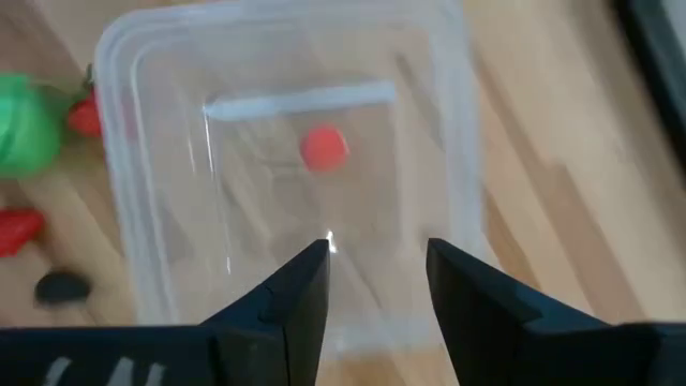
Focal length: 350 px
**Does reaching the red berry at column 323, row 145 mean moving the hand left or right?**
It's left for the red berry at column 323, row 145.

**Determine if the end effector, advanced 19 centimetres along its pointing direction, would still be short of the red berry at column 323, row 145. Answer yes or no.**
No

